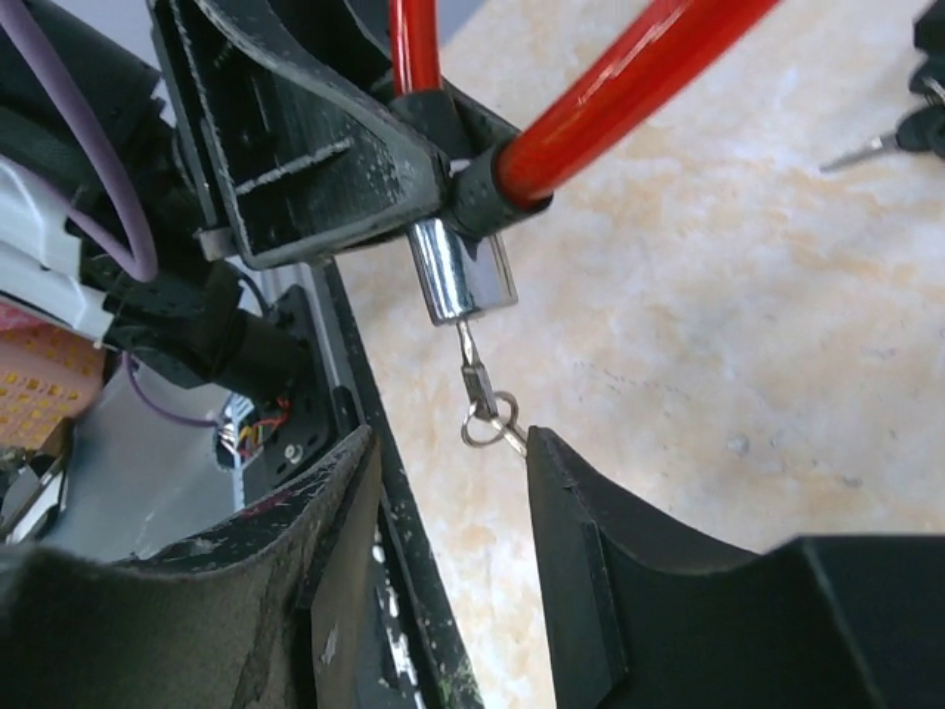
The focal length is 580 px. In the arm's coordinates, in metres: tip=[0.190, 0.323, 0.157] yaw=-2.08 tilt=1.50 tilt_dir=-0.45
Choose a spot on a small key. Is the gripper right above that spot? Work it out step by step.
Small key: pixel (480, 387)
Going straight down, the gripper lands at: (660, 563)
Offset right in the picture ~ 0.006 m (as if seen from straight overhead; perspective puts the point's pixel left of the landing spot)
Offset up in the picture ~ 0.014 m
Picture right, in the arm's axes = (cos(yaw), sin(yaw)) = (cos(-2.08), sin(-2.08)) = (-0.487, -0.873)
Picture up, in the arm's axes = (-sin(yaw), cos(yaw)) = (0.873, -0.487)
Move = offset right * picture right + offset up * picture up = 0.006 * (-0.487, -0.873) + 0.014 * (0.873, -0.487) = (0.009, -0.012) m
Target = tip + move = (0.190, 0.323) + (0.009, -0.012) = (0.199, 0.311) m
Distance to move = sqrt(0.009**2 + (-0.012)**2) = 0.015 m
Lined up (within 0.02 m)? 0.015 < 0.02, so yes
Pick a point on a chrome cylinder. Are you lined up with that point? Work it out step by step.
Chrome cylinder: pixel (462, 272)
Going straight down, the gripper lands at: (660, 563)
Offset right in the picture ~ 0.015 m (as if seen from straight overhead; perspective puts the point's pixel left of the landing spot)
Offset up in the picture ~ 0.035 m
Picture right, in the arm's axes = (cos(yaw), sin(yaw)) = (cos(-2.08), sin(-2.08)) = (-0.487, -0.873)
Picture up, in the arm's axes = (-sin(yaw), cos(yaw)) = (0.873, -0.487)
Move = offset right * picture right + offset up * picture up = 0.015 * (-0.487, -0.873) + 0.035 * (0.873, -0.487) = (0.023, -0.030) m
Target = tip + move = (0.190, 0.323) + (0.023, -0.030) = (0.213, 0.293) m
Distance to move = sqrt(0.023**2 + (-0.030)**2) = 0.038 m
Lined up (within 0.02 m)? 0.038 >= 0.02, so no
